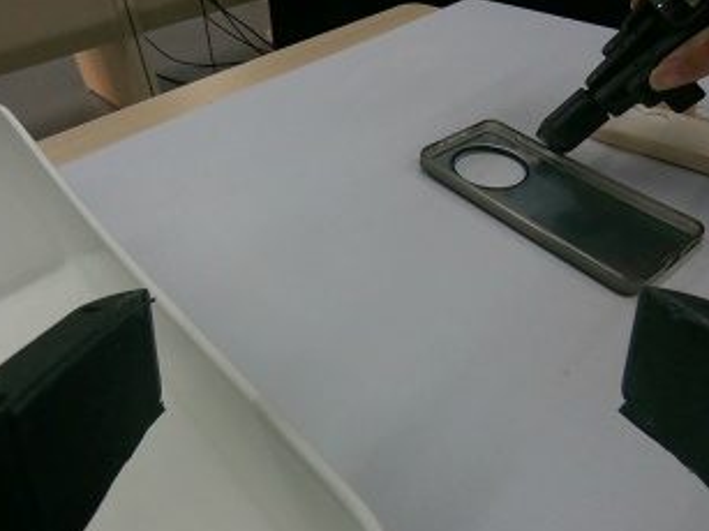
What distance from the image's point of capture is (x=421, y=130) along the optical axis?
15.59 inches

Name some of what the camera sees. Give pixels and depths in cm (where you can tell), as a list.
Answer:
- clear grey phone case (580,213)
- white bin (3,225): 25.3 cm

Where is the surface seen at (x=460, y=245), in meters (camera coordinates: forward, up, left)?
(0.297, 0.012, -0.063)

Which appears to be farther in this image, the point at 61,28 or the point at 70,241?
the point at 61,28

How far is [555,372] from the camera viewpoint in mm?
231

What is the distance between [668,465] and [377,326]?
0.14 metres

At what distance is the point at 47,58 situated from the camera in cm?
143.7

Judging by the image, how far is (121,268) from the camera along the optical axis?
157 millimetres

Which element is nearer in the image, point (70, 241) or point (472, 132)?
point (70, 241)

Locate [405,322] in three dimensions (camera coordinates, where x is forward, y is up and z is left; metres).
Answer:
(0.254, -0.029, -0.026)

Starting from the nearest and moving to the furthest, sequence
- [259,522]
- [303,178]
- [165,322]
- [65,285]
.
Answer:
[165,322] → [259,522] → [65,285] → [303,178]

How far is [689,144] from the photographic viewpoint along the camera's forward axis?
14.25 inches

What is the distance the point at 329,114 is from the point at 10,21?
1385 millimetres

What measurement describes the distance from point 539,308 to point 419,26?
16.79 inches

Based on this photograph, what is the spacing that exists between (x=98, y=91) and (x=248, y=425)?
2.21 metres

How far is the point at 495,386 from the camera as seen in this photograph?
0.741 ft

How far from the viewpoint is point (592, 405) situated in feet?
0.72

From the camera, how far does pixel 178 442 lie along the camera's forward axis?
20.5cm
